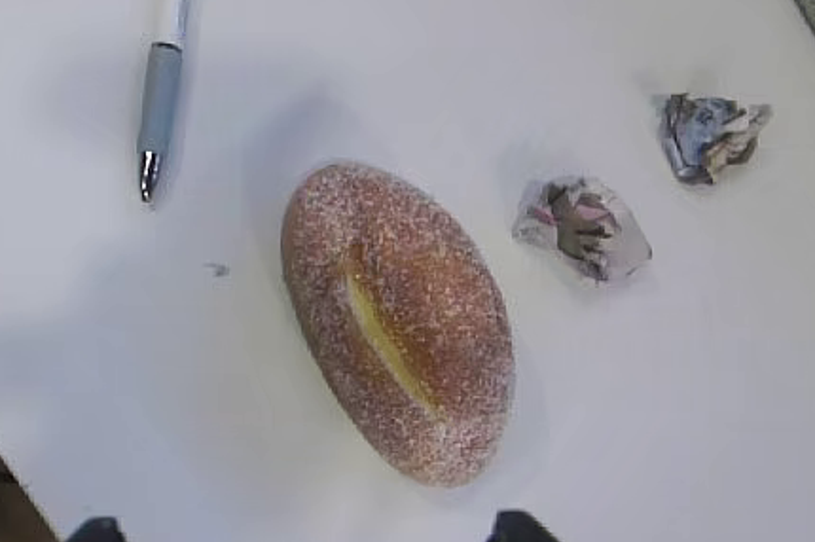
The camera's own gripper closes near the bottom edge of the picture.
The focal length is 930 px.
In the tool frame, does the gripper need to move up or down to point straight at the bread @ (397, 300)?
It's down in the gripper's frame.

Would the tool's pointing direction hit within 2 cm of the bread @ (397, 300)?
No

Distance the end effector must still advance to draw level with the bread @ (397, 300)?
Around 16.3 cm to go.

